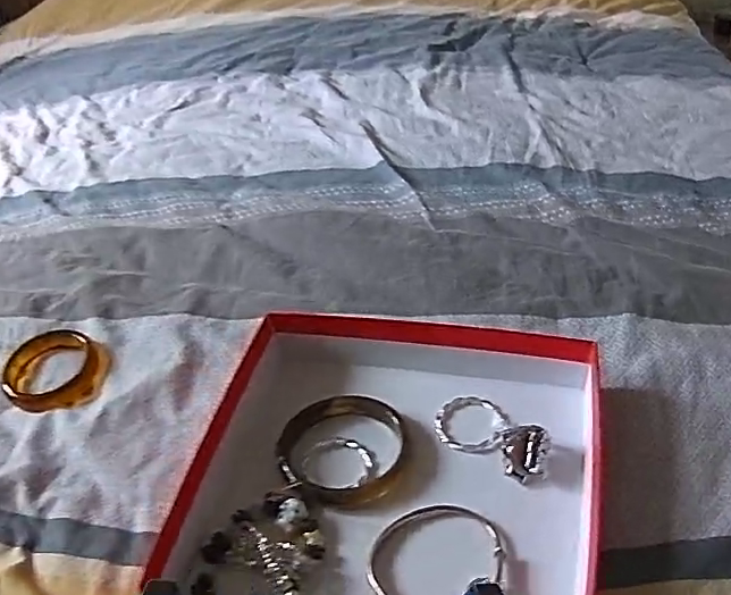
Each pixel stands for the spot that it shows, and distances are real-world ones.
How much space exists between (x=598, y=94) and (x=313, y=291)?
55.7 centimetres

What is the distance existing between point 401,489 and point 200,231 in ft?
1.118

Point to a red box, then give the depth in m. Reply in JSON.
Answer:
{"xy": [213, 459], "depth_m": 0.366}

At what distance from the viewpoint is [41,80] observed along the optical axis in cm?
116.7

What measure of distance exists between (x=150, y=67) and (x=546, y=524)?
1006 millimetres

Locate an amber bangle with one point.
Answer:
(58, 371)

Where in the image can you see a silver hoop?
(435, 561)

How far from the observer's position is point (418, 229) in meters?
0.580

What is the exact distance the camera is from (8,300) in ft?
1.780

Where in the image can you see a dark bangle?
(347, 451)

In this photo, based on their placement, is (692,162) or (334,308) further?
(692,162)

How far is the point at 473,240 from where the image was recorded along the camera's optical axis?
56.1cm

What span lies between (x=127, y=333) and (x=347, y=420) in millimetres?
193

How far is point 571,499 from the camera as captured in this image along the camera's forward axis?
1.156 ft

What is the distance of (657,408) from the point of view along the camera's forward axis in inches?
15.53

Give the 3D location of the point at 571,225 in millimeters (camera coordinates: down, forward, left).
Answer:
(-65, 577, -174)

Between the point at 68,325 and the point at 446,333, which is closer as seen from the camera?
the point at 446,333

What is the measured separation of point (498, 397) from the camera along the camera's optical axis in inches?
16.21

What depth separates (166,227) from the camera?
2.070ft

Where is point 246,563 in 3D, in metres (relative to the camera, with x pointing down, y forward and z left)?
(0.135, 0.334, 0.060)

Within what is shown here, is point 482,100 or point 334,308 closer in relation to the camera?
point 334,308
